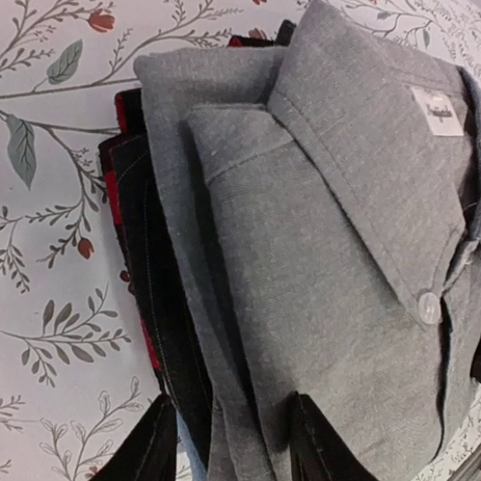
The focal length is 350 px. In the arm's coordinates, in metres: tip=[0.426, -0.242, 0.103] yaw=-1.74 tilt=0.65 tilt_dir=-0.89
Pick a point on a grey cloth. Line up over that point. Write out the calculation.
Grey cloth: pixel (343, 234)
Spot straight below the gripper: (231, 407)
Error right in the picture ≈ 0.034 m
Error up in the picture ≈ 0.051 m
Picture right, in the arm's axes = (cos(yaw), sin(yaw)) = (cos(-1.74), sin(-1.74)) = (-0.168, -0.986)
Picture up, in the arm's axes = (-sin(yaw), cos(yaw)) = (0.986, -0.168)
Move = error right * picture right + error up * picture up = 0.034 * (-0.168, -0.986) + 0.051 * (0.986, -0.168) = (0.045, -0.042) m
Target = tip + move = (0.426, -0.242) + (0.045, -0.042) = (0.471, -0.284) m
Length of the move = sqrt(0.045^2 + (-0.042)^2) = 0.062 m
Lined up before the move (within 0.02 m)? 0.062 >= 0.02, so no
